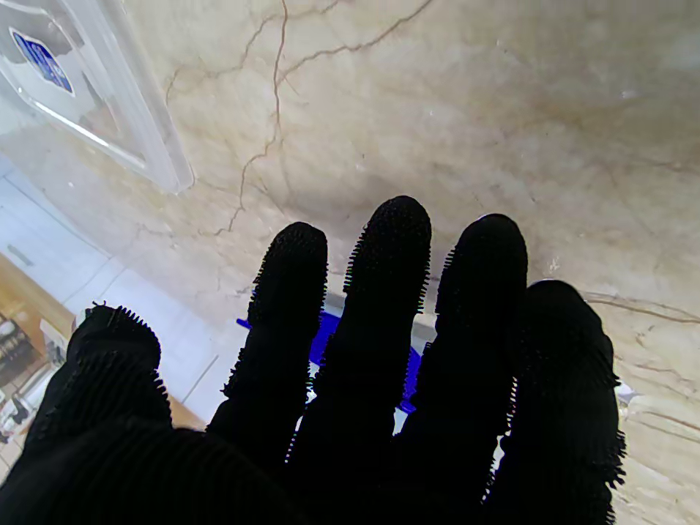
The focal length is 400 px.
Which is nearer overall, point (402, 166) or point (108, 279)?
point (402, 166)

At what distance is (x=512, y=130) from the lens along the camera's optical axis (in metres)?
0.12

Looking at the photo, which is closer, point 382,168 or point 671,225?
point 671,225

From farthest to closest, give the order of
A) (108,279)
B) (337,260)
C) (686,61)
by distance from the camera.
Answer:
1. (108,279)
2. (337,260)
3. (686,61)

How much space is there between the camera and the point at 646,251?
0.12m

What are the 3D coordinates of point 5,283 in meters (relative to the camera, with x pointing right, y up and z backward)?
(-0.679, -0.041, -0.735)

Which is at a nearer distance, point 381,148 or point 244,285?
point 381,148

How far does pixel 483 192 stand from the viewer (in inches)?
5.37

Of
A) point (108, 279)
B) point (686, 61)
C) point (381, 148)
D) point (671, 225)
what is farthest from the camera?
point (108, 279)

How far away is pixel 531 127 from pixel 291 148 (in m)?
0.10

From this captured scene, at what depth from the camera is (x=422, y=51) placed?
0.11 meters

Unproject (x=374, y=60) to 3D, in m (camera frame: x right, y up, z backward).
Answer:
(0.007, 0.062, -0.125)

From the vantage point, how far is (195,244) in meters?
0.38

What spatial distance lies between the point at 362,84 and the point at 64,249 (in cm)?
89.3

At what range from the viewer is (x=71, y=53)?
0.24 m

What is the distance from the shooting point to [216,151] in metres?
0.22

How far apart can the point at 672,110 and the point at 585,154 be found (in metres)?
0.02

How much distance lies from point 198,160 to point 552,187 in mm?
203

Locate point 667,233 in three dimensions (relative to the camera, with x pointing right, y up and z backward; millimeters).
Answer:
(83, 7, -111)

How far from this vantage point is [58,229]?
0.81 meters

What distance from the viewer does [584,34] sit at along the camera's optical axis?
0.298 feet

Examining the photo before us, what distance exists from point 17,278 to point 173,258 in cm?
52.3

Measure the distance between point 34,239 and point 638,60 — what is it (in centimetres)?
102.4
